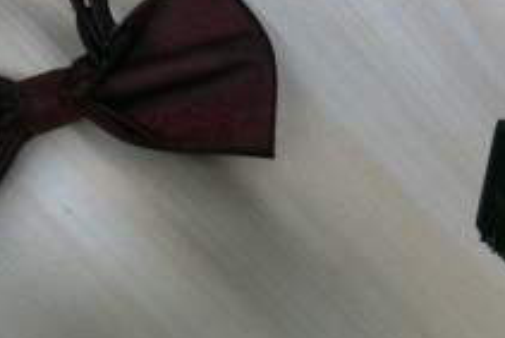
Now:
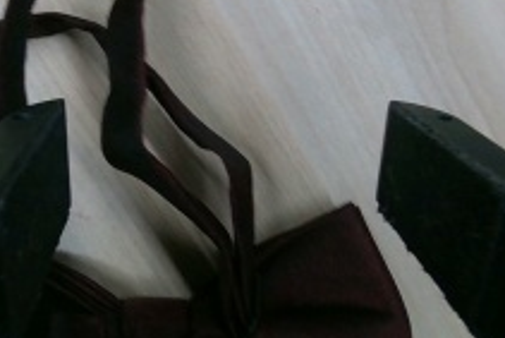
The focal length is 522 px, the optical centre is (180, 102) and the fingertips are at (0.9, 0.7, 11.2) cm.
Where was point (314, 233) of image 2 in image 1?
out of view
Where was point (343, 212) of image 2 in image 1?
out of view
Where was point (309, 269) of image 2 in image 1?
[172, 19]
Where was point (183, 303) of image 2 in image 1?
[64, 69]
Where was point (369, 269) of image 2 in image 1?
[226, 6]
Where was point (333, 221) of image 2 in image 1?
out of view
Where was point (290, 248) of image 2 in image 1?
[154, 9]
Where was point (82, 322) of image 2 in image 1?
out of view
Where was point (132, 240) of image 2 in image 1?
[24, 39]
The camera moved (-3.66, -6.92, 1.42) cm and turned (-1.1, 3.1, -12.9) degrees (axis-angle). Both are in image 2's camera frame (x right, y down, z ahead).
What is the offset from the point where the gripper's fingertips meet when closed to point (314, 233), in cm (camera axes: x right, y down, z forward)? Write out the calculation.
In image 1: out of view, so can't triangulate
Estimated depth ~ 12.7 cm
Right of the camera = (x - centre x) * depth / focal length = (314 - 180) * 12.7 / 522 = 3.3 cm
Down from the camera = (y - centre y) * depth / focal length = (233 - 102) * 12.7 / 522 = 3.2 cm
From the fingertips = (right, down, depth) - fingertips = (3.3, 3.2, 12.7) - (0.9, 0.7, 11.2) = (2.4, 2.5, 1.5) cm
Between the fingers? no
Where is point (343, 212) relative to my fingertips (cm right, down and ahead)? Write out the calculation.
In image 1: out of view, so can't triangulate
Estimated depth ~ 12.8 cm
Right of the camera = (x - centre x) * depth / focal length = (343 - 180) * 12.8 / 522 = 4.0 cm
Down from the camera = (y - centre y) * depth / focal length = (212 - 102) * 12.8 / 522 = 2.7 cm
From the fingertips = (right, down, depth) - fingertips = (4.0, 2.7, 12.8) - (0.9, 0.7, 11.2) = (3.1, 2.0, 1.6) cm
Between the fingers? no
